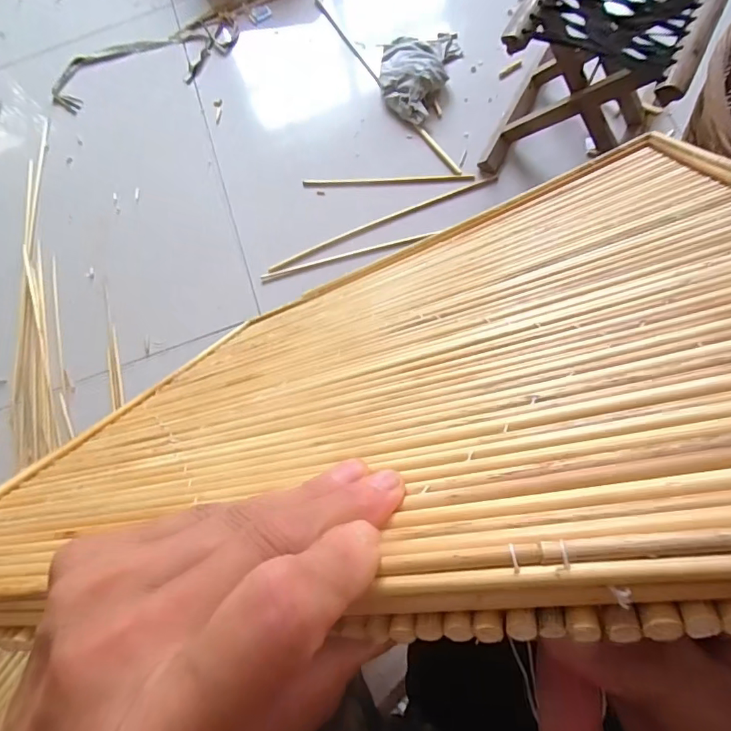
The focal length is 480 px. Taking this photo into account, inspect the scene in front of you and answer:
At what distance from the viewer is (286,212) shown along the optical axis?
86.8cm

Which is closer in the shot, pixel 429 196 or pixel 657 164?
pixel 657 164

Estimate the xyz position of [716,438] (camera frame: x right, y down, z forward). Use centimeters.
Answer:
(10.5, 2.2, 14.3)

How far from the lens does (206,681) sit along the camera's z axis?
10.2cm

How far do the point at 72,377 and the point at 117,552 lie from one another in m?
0.805

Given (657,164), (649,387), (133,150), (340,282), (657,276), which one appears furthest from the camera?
(133,150)

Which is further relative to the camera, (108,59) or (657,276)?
(108,59)

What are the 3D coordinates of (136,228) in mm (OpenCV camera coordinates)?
(-422, -252, 888)

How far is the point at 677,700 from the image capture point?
133 mm

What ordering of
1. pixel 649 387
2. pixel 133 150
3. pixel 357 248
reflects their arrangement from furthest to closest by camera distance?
pixel 133 150
pixel 357 248
pixel 649 387

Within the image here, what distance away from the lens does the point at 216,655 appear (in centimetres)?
10.3

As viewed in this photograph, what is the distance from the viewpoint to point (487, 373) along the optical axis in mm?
231

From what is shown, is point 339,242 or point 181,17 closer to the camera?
point 339,242

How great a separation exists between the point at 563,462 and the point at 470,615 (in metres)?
0.058

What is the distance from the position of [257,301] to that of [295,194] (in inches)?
8.50

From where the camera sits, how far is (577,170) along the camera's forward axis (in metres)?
0.463

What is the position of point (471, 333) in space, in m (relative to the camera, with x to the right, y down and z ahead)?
(0.062, -0.019, 0.280)

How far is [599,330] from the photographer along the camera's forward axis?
225 mm

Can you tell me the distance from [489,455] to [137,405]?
0.355 m

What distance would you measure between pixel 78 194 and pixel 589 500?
1063 millimetres

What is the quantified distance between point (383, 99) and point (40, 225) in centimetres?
69.3

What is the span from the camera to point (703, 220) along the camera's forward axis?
0.276 metres

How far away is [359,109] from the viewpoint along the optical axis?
0.906 metres
